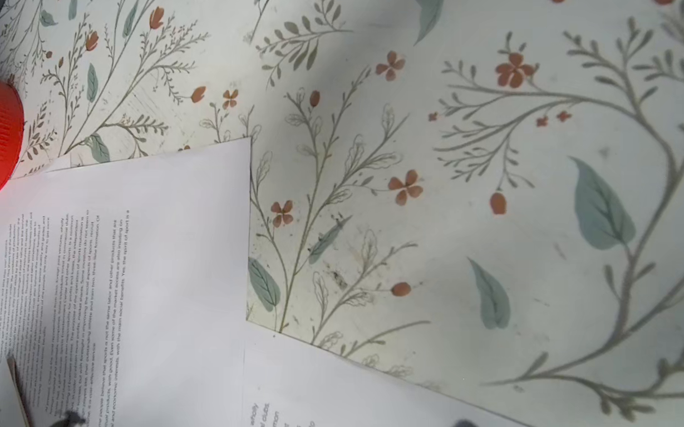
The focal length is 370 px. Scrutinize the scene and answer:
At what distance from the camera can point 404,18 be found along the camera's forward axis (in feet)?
0.613

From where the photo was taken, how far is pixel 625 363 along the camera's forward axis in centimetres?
14.5

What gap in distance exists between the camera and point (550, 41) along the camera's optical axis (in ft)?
0.546

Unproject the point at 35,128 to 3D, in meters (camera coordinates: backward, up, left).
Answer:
(-0.287, 0.072, 0.271)

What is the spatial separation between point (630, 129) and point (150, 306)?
9.49 inches

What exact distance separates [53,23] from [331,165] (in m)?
0.305

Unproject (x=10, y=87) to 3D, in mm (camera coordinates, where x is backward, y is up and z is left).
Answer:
(-307, 115, 317)

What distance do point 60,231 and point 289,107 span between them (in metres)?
0.209

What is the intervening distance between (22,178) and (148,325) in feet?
0.657

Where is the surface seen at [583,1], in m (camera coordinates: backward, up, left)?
(-0.165, 0.073, -0.087)

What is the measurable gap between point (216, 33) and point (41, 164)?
196mm

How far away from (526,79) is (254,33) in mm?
140

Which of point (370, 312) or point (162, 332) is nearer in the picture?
point (370, 312)

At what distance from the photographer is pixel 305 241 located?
0.618 feet

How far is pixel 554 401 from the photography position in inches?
5.86

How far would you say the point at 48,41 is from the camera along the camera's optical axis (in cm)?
29.5

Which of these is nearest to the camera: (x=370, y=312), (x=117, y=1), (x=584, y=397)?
(x=584, y=397)

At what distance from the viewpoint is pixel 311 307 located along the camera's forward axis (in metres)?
0.182

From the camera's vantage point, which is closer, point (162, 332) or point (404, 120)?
point (404, 120)

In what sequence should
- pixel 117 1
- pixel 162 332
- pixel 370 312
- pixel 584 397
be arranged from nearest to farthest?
1. pixel 584 397
2. pixel 370 312
3. pixel 162 332
4. pixel 117 1

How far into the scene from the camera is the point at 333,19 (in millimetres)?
200

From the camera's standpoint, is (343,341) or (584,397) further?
(343,341)

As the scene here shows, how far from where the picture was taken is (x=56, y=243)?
0.845 ft
